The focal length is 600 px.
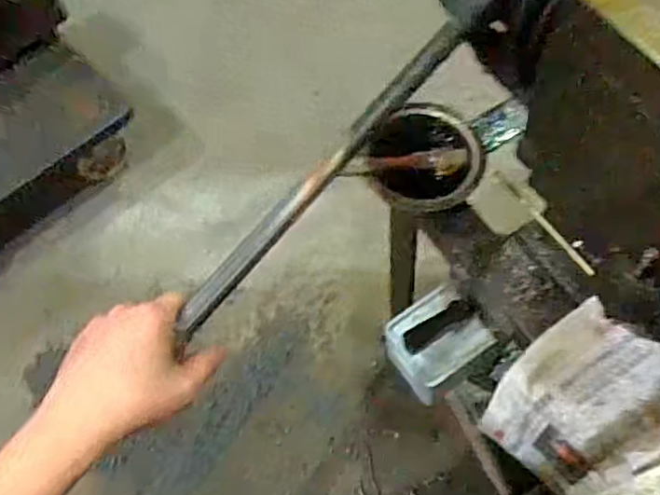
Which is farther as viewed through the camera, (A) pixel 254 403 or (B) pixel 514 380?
(A) pixel 254 403

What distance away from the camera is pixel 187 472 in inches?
48.27

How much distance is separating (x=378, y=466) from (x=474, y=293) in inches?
27.36

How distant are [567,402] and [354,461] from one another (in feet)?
2.41

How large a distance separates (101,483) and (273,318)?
0.47 m

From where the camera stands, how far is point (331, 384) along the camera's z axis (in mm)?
1363

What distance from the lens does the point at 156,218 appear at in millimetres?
1568

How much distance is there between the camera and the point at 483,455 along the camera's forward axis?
38.16 inches

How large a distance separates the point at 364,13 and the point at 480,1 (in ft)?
3.73

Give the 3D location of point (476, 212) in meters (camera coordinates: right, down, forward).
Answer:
(0.159, -0.038, 0.638)

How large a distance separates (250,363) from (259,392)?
0.08 metres

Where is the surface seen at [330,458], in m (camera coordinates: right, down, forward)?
(0.003, 0.438, 1.234)

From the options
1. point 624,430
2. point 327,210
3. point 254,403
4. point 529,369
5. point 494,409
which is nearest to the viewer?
point 624,430

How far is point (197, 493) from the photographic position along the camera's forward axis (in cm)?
121.3

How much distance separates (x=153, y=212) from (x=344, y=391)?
0.65 meters

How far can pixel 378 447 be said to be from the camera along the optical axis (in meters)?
1.22

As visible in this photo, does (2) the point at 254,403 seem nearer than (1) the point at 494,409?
No

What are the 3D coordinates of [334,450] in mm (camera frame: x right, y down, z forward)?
(11, 422, 1234)

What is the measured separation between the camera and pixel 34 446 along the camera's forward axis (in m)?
0.33

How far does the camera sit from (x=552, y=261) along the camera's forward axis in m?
0.60

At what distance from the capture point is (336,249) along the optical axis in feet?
4.82

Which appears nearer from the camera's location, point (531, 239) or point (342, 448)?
point (531, 239)

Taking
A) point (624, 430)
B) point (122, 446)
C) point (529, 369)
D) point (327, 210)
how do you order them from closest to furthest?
point (624, 430)
point (529, 369)
point (122, 446)
point (327, 210)
